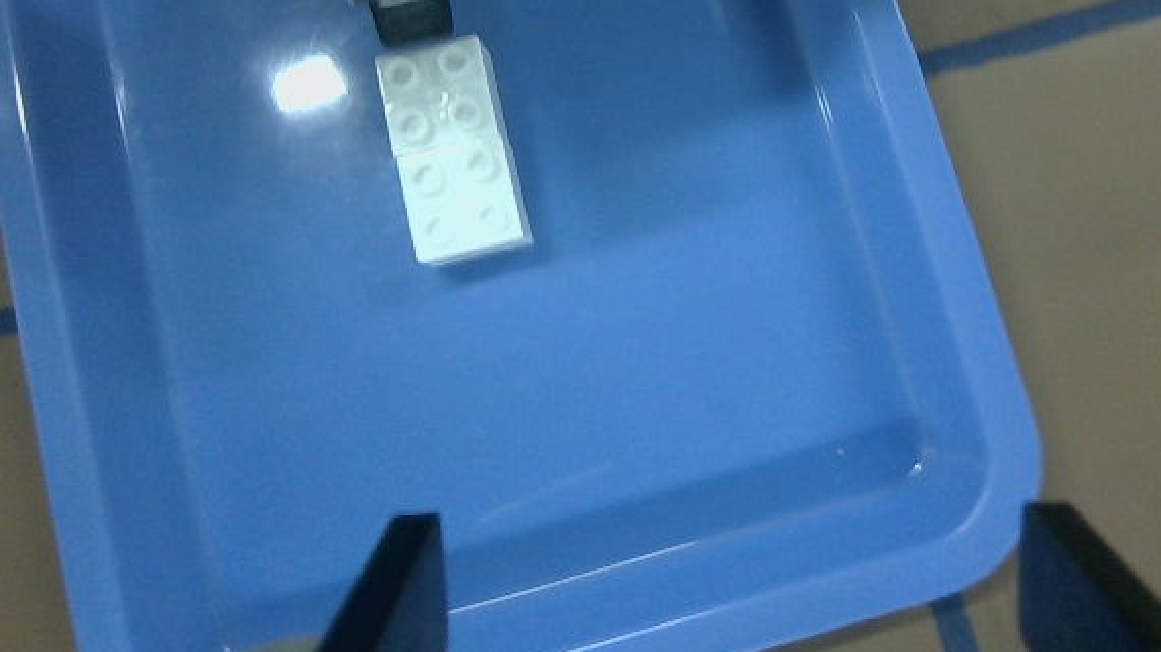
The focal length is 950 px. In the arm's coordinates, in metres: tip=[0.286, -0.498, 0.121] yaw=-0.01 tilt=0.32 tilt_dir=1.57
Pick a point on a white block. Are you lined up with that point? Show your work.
White block: pixel (451, 145)
Where the gripper would land: (701, 471)
Gap right in the picture ~ -0.072 m
Gap up in the picture ~ 0.095 m
Picture right, in the arm's axes = (cos(yaw), sin(yaw)) = (cos(-0.01), sin(-0.01)) = (1.000, -0.010)
Picture up, in the arm's axes = (-sin(yaw), cos(yaw)) = (0.010, 1.000)
Move = gap right * picture right + gap up * picture up = -0.072 * (1.000, -0.010) + 0.095 * (0.010, 1.000) = (-0.071, 0.096) m
Target = tip + move = (0.286, -0.498) + (-0.071, 0.096) = (0.215, -0.402) m
Length of the move = sqrt((-0.071)**2 + 0.096**2) = 0.119 m
Lined up (within 0.02 m)? 0.119 >= 0.02, so no
